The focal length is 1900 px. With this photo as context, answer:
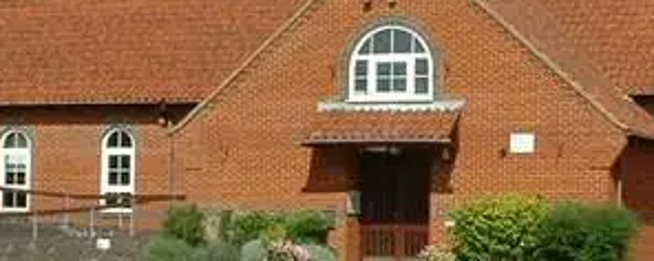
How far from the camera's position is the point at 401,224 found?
3781 centimetres

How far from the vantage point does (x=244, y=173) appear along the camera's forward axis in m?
38.0

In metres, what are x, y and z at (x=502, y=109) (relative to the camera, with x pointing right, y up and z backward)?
(3.32, 0.40, -35.88)

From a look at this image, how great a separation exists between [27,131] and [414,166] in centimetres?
1026

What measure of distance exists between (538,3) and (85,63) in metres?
10.4

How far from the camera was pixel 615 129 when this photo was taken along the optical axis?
34531 mm

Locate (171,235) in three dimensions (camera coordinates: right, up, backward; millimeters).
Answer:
(-2994, -2024, -37045)

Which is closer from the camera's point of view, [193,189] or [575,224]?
[575,224]

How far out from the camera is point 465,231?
108 feet

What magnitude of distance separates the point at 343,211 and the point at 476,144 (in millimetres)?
2936

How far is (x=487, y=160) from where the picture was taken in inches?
1421

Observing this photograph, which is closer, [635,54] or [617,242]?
[617,242]

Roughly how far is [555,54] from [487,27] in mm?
1575

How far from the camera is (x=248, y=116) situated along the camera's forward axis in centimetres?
3797

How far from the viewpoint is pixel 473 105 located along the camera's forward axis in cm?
3623

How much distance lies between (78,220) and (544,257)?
13667 millimetres

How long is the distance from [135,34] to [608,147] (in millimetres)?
13404

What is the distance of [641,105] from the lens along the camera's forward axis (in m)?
38.3

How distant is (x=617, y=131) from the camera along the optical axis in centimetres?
3450

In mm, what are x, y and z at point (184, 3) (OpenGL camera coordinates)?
(-3286, 2941, -44323)
